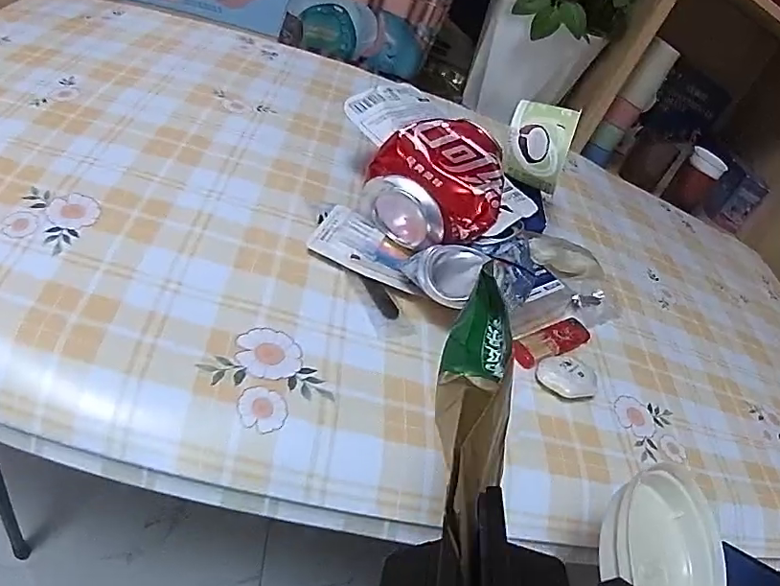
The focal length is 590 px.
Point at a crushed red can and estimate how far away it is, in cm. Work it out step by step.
Pixel: (444, 154)
Edge pixels: (398, 130), (499, 212)
Span in pixels = √((499 - 398)² + (212 - 130)²) = 130 px
Physical span ≈ 9.9 cm
Depth = focal length × physical span / span in pixels = 590 × 9.9 / 130 = 44.9 cm
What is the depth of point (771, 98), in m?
0.987
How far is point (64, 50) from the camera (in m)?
0.437
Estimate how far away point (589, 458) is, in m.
0.378
